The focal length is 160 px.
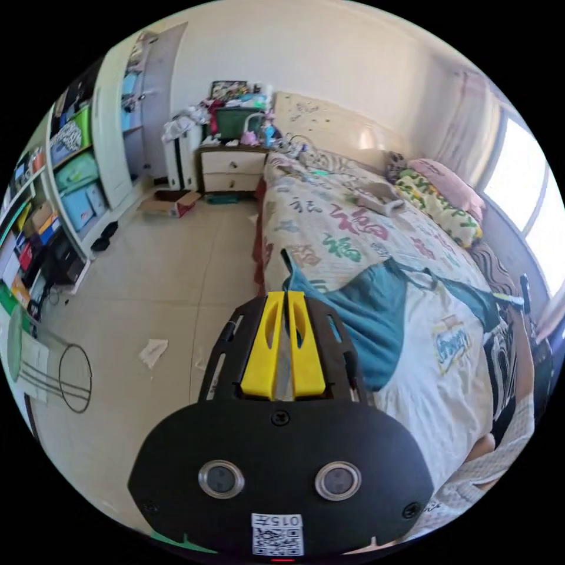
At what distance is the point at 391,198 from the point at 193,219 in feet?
4.675

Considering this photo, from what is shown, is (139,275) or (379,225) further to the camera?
(139,275)

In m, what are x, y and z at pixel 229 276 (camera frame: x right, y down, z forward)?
(-0.329, -0.061, 0.925)

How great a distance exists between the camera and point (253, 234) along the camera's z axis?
1.182 m

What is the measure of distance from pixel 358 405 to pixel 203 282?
96.8cm

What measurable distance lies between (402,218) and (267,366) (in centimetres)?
102.6

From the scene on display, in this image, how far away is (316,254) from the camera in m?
0.397

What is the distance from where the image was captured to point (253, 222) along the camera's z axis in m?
1.272

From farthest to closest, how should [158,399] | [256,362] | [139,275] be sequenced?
[139,275] → [158,399] → [256,362]

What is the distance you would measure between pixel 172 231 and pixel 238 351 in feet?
4.635

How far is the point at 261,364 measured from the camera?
0.070 metres

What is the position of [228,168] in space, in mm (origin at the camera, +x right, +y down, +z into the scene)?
(-496, -1015, 1150)

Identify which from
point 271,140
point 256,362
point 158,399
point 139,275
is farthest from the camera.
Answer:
point 271,140

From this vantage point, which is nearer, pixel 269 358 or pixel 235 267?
pixel 269 358

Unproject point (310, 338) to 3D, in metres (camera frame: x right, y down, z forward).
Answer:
(0.013, 0.026, 0.083)

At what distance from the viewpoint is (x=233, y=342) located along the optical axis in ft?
0.261

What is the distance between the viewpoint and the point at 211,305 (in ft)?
2.641

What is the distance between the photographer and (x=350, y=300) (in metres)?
0.307

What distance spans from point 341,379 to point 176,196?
167.4cm

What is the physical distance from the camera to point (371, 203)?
62.4 cm

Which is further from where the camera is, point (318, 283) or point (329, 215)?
point (329, 215)

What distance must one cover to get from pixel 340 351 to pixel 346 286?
28.3 centimetres

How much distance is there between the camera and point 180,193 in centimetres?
114.4
